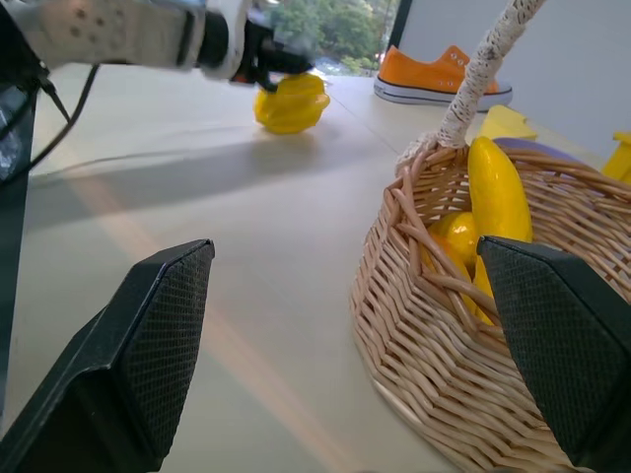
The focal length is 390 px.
Before the grasp: does the bright yellow ridged toy starfruit at [290, 110] fit within a 20 centimetres grip aperture? Yes
Between the bright yellow ridged toy starfruit at [290, 110] and the basket at [441, 367], what's the distance? Measure in centimeters. 34.3
Depth of the bright yellow ridged toy starfruit at [290, 110] from the viewer? Measure in centimeters. 43.8
